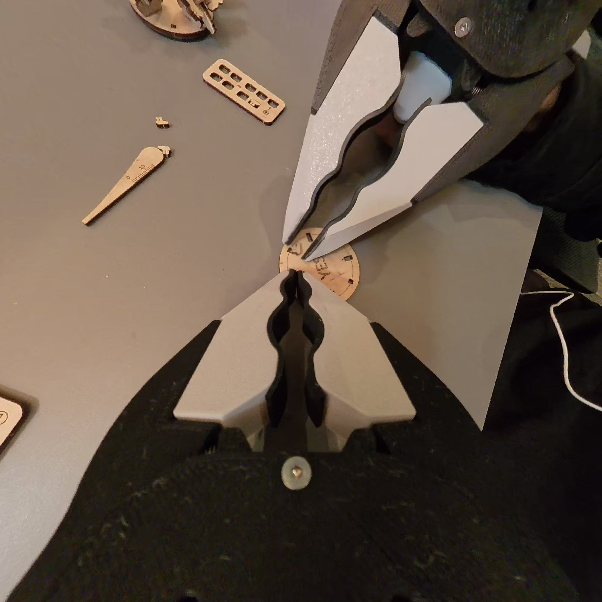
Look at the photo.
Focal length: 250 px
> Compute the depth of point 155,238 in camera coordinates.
0.140 metres
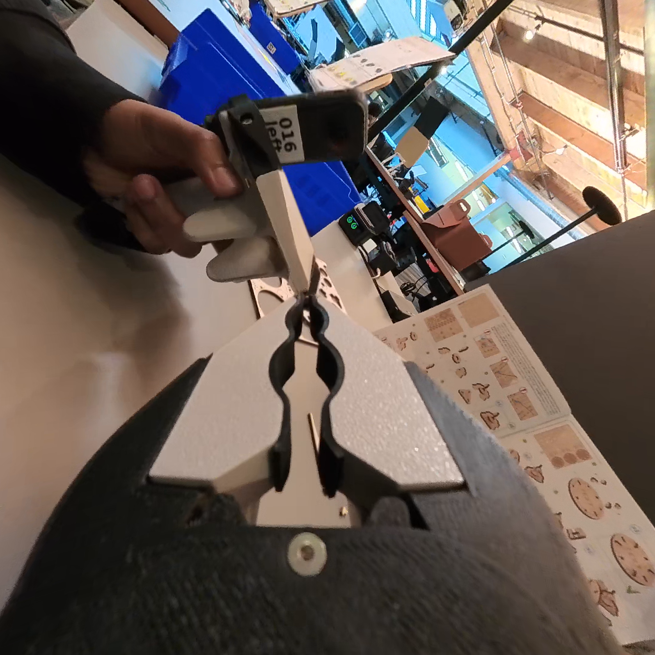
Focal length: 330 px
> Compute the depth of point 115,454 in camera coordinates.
0.066 metres
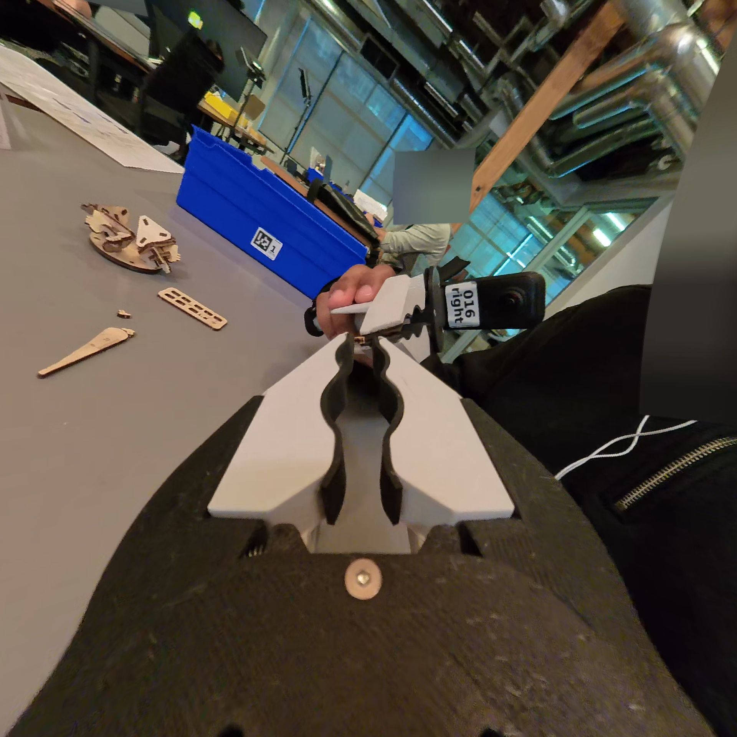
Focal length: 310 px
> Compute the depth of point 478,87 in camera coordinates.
3.610 metres
